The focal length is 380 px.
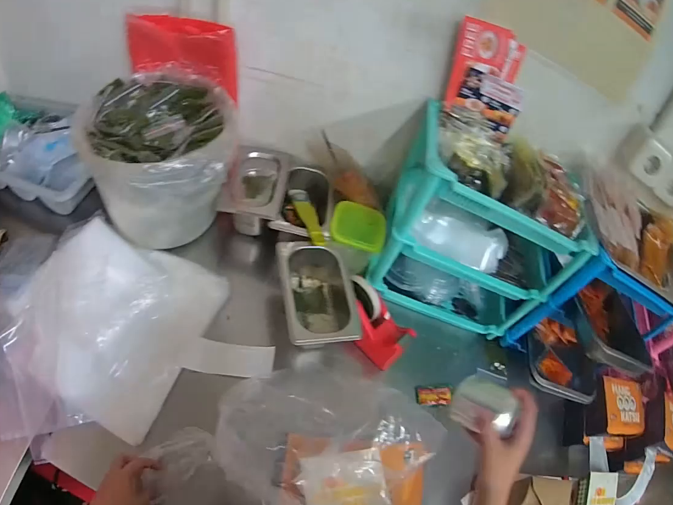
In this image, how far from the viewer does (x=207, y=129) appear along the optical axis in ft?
1.782

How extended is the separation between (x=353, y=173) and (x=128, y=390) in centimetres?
52.8

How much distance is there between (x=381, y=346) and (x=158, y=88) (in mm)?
586

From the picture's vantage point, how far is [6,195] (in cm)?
69.5

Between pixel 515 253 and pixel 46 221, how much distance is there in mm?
963

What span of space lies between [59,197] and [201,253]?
0.318m

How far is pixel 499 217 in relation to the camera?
1.594ft

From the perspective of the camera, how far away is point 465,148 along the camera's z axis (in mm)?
481

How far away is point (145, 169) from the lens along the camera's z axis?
0.442 metres

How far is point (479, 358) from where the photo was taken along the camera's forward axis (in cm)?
70.4

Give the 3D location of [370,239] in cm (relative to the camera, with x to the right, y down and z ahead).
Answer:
(5.9, -2.2, 65.3)

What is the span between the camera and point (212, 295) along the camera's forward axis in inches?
24.21

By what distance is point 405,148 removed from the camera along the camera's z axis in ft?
2.078

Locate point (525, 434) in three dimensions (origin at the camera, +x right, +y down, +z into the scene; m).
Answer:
(0.250, 0.217, 0.385)

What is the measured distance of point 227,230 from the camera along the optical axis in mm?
723

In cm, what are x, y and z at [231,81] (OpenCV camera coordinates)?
(-16.5, -29.3, 57.0)

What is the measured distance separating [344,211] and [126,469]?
21.18 inches

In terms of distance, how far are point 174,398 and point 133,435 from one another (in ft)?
0.292
